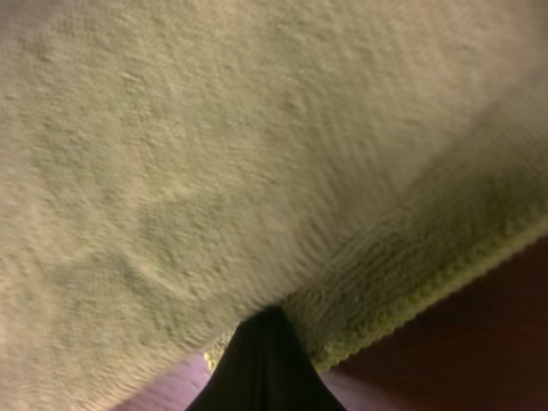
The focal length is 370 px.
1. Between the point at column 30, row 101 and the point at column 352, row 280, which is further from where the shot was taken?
point at column 30, row 101
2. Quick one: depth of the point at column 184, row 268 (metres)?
0.097
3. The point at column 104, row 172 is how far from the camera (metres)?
0.103
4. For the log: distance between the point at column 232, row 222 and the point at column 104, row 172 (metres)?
0.041
